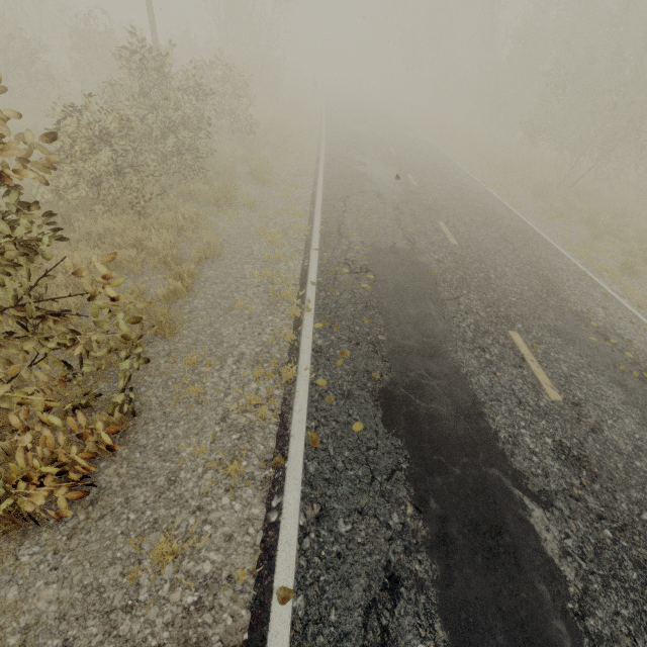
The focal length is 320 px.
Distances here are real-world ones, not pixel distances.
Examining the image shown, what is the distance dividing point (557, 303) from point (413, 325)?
11.9 ft

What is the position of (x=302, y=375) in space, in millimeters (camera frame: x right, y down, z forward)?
(-289, 725, 4508)

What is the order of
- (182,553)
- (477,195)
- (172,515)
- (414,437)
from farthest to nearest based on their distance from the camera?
1. (477,195)
2. (414,437)
3. (172,515)
4. (182,553)

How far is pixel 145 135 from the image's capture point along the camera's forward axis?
29.5 feet

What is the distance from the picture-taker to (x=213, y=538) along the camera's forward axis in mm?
3029

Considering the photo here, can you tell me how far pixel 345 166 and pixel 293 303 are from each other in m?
9.75

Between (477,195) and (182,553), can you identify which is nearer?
(182,553)

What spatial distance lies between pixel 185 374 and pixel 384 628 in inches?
137

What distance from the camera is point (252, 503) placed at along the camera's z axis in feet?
10.8

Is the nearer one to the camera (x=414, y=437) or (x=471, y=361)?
(x=414, y=437)

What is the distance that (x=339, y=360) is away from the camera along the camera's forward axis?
4.76 meters

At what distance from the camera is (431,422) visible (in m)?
4.09

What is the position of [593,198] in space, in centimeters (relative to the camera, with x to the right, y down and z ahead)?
(1304, -602, 1559)

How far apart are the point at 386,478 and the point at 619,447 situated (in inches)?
125

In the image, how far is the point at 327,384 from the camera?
4410mm

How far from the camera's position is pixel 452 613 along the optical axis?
2.67 metres

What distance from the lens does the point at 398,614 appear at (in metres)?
2.63

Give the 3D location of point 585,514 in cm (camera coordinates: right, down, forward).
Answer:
(277, 201, 341)

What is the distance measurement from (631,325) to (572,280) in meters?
1.65

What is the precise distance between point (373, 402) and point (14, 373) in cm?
348

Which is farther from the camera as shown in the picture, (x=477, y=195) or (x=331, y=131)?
(x=331, y=131)

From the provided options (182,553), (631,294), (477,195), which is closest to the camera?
(182,553)
